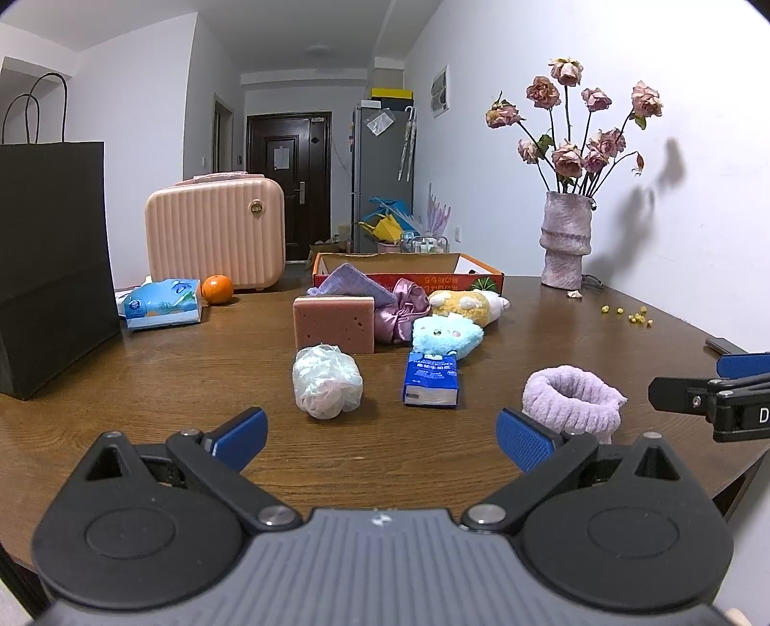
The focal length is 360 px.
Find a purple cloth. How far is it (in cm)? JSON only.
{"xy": [394, 320], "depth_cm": 47.0}
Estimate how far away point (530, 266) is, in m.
1.385
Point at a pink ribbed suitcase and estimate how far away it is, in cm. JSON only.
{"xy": [210, 225], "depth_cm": 65.8}
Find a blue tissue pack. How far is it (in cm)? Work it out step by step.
Pixel: (431, 377)
Edge pixels: (404, 377), (457, 383)
Apparent size = √((457 − 404)² + (383 − 377)²) = 53 px
Physical size ≈ 5.2 cm
Distance from the camera = focal length × physical size / apparent size = 360 × 5.2 / 53 = 35.3 cm
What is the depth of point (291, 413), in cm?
33.1
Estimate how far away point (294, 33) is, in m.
2.729
